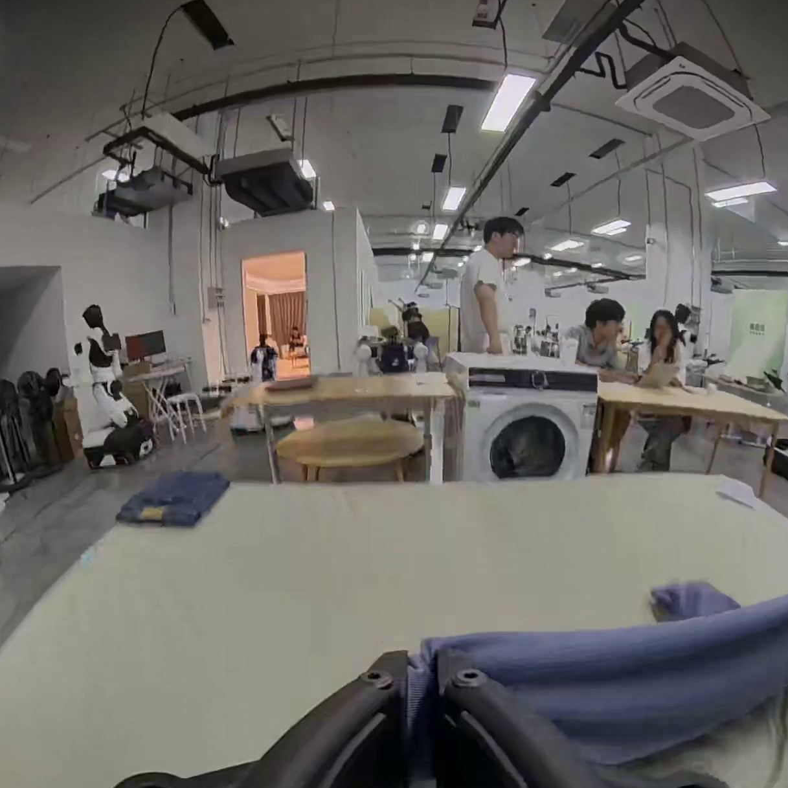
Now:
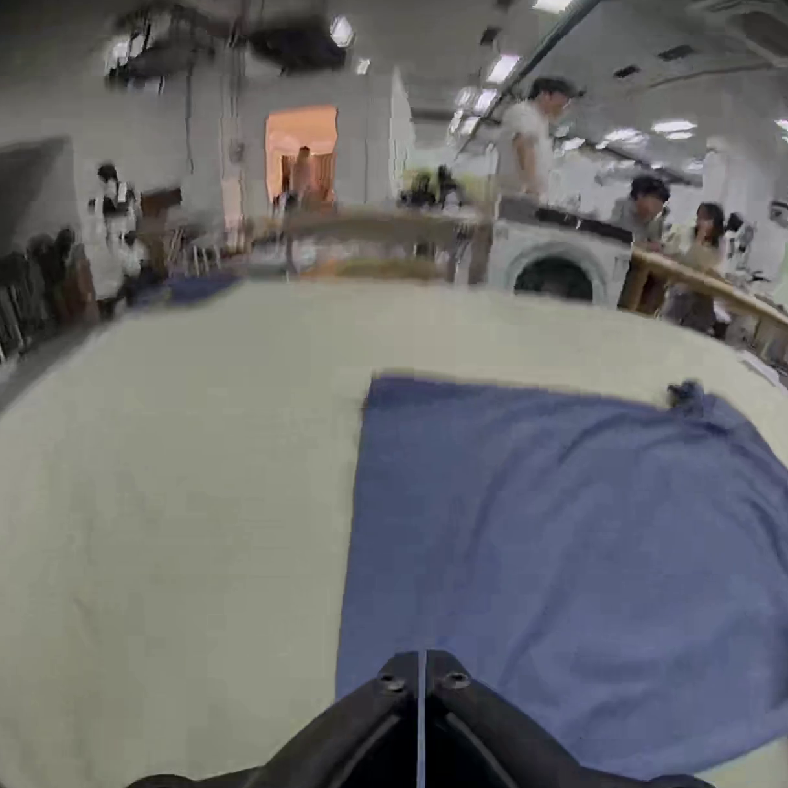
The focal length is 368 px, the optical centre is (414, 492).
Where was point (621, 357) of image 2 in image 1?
[603, 557]
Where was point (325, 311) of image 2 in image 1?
[315, 549]
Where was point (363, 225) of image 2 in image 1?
[340, 400]
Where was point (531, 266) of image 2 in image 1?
[504, 429]
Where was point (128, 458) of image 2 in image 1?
[162, 753]
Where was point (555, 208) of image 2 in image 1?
[520, 360]
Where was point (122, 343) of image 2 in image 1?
[119, 573]
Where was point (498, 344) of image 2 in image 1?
[485, 583]
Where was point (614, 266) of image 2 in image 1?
[582, 414]
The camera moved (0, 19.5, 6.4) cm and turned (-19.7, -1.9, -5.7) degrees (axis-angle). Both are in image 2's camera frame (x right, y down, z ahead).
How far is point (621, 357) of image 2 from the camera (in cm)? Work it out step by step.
Match in image 1: (603, 557)
Lens distortion: too large to triangulate
Depth by eye ≈ 60.2 cm
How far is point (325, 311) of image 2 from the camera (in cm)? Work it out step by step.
Match in image 1: (315, 549)
Lens distortion: too large to triangulate
Depth by eye ≈ 63.7 cm
